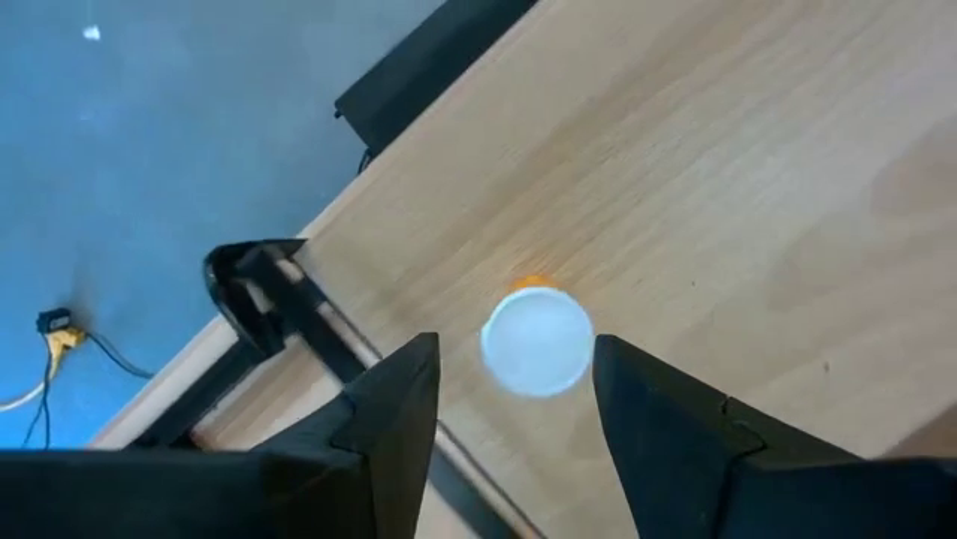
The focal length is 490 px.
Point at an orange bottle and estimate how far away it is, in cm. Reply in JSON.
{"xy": [534, 343], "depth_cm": 11.7}
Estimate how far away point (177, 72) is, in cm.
94.4
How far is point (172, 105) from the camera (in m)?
0.95
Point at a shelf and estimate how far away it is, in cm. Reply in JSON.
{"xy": [718, 180], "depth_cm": 16.7}
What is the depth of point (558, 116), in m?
0.17
